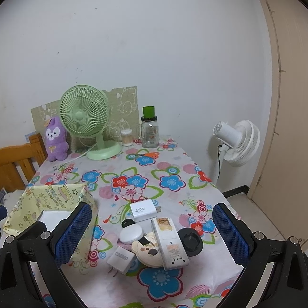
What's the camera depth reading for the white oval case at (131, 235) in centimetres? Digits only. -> 25.9
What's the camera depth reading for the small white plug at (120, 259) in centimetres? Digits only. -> 21.0
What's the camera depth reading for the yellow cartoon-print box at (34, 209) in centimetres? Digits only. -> 28.1
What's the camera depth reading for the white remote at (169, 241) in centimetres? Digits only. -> 23.6
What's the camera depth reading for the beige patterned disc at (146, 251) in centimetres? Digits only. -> 22.7
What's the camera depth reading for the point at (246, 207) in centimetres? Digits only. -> 112.5
